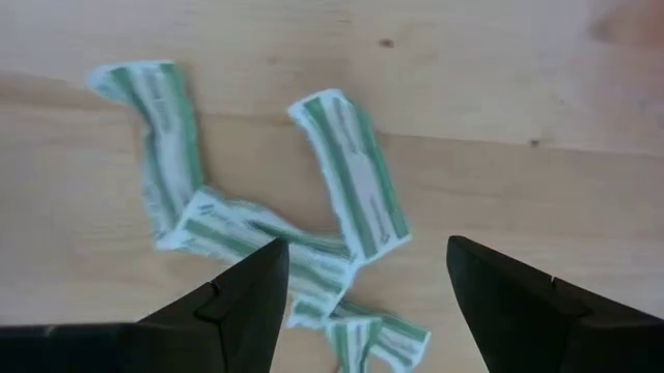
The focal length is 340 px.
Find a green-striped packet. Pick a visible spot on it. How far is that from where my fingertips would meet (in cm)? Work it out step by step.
Where the fingertips would meet: pixel (365, 248), depth ≈ 11.0 cm
Green-striped packet: pixel (333, 120), depth ≈ 14.4 cm
Forward = object depth - fingertip depth = 14.4 - 11.0 = 3.4 cm
Right of the fingertips ≈ -1.1 cm
Down from the fingertips ≈ -4.9 cm
Straight-line distance = √(forward² + right² + down²) = √(3.4² + (-1.1)² + (-4.9)²) = 6.1 cm
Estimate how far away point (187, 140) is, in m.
0.14
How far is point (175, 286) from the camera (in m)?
0.18
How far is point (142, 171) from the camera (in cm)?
15.0
